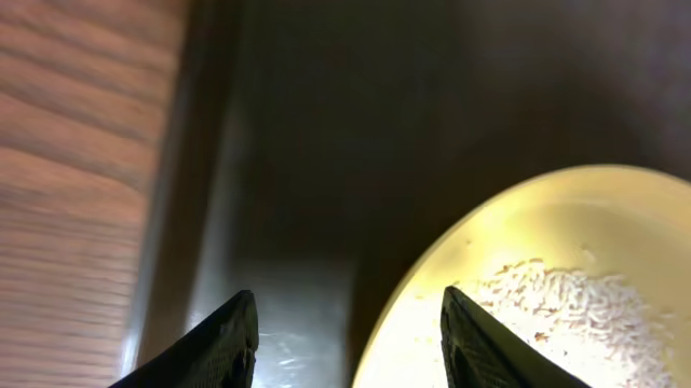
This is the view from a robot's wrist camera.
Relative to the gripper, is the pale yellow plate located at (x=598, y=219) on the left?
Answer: no
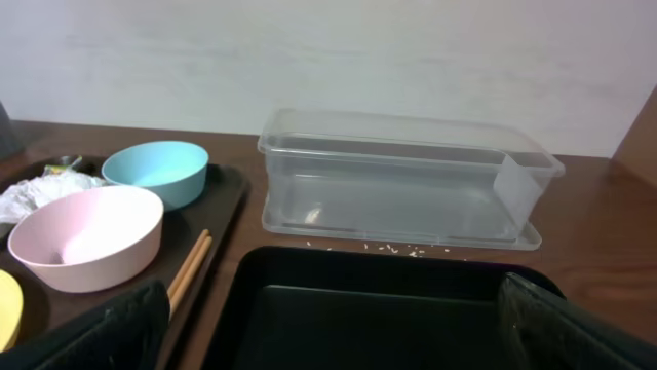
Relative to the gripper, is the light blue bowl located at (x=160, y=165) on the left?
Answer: yes
